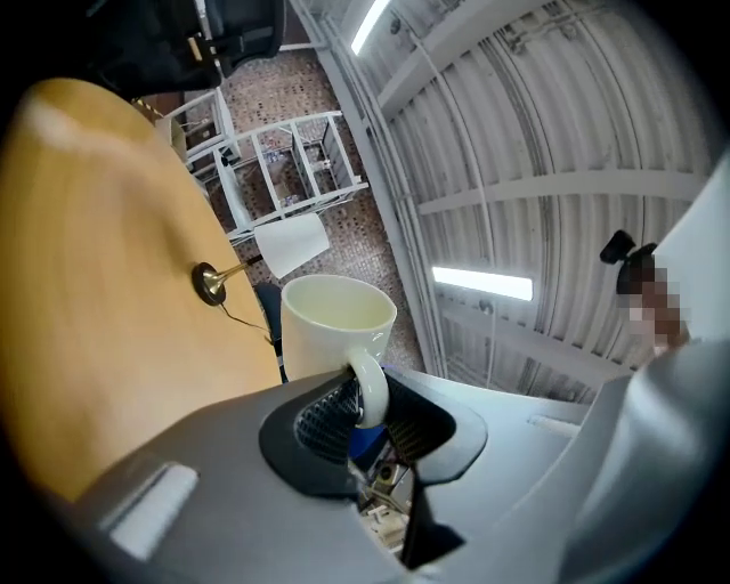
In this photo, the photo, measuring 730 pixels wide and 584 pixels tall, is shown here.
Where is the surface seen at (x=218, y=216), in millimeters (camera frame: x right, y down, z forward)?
(-1876, -877, 1677)

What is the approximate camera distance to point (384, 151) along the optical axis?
77.78 inches

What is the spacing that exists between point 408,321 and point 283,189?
2.874 meters

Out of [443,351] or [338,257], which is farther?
[443,351]

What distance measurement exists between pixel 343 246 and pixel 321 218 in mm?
506

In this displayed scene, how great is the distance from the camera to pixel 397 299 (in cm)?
297.2

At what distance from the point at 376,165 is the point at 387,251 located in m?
1.347

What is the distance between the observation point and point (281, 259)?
0.401 meters

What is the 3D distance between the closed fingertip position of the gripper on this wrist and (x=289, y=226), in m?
0.414

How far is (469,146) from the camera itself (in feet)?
3.547

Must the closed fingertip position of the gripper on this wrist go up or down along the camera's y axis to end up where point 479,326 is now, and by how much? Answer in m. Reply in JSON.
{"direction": "down", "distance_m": 0.522}

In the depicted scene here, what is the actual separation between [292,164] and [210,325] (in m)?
2.389

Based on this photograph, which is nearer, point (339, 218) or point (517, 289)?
point (517, 289)

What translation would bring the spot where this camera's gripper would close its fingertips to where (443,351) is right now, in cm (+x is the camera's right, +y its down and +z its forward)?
(144.3, 122.3, 292.6)

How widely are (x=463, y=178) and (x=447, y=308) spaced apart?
197.1 centimetres

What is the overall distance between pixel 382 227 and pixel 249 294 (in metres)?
2.247

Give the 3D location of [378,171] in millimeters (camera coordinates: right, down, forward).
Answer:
(160, -1737, 2338)

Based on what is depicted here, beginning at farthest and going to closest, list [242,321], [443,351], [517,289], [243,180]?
1. [443,351]
2. [243,180]
3. [517,289]
4. [242,321]

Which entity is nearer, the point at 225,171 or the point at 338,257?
the point at 225,171

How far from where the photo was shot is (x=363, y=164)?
2240 mm

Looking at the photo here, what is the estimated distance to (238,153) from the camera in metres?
1.518

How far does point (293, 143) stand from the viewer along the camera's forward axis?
1.665 metres

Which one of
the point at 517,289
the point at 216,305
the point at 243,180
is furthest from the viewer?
the point at 243,180

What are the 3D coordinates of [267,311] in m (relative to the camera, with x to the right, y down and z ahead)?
(-0.694, 0.183, 1.089)

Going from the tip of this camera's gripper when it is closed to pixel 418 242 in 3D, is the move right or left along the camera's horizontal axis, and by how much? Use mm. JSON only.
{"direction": "right", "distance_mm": 710}

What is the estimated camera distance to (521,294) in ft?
3.614

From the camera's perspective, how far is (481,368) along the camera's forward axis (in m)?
2.709
